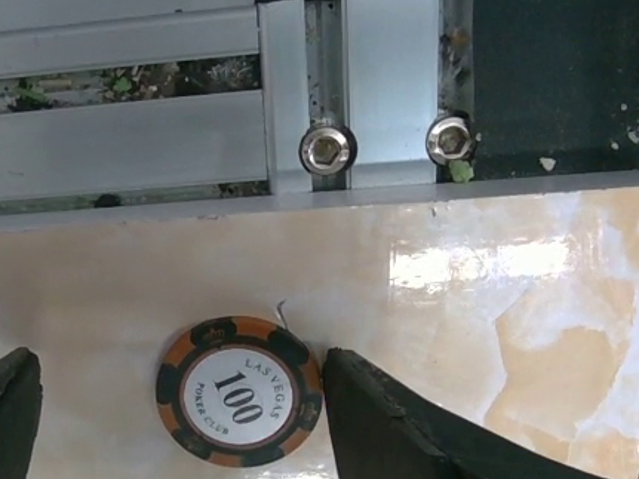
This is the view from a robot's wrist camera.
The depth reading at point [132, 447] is 155 millimeters.
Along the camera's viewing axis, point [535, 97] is 160 millimeters out.
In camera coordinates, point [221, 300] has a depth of 147 millimeters.
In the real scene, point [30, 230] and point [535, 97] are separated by 121 millimeters, point to point.
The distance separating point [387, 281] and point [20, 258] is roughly 85 millimeters.
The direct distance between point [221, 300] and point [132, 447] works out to 46 millimeters.
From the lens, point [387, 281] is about 150 millimeters away.
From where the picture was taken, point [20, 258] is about 139 millimeters away.
